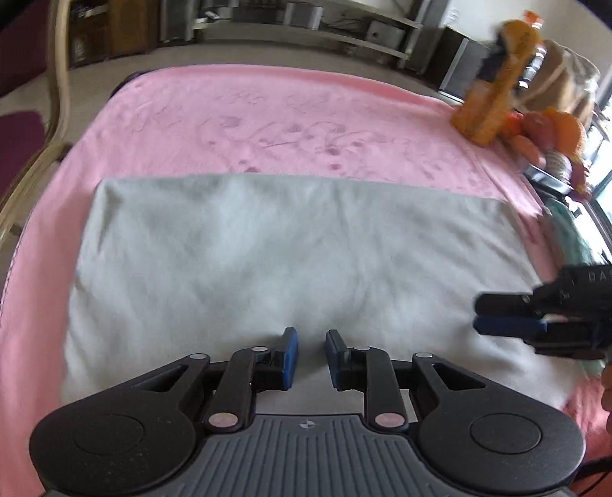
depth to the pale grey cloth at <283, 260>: 18 cm
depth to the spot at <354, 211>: 22 cm
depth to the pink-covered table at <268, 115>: 28 cm
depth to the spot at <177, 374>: 8 cm
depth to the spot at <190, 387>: 7 cm
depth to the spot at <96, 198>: 16 cm
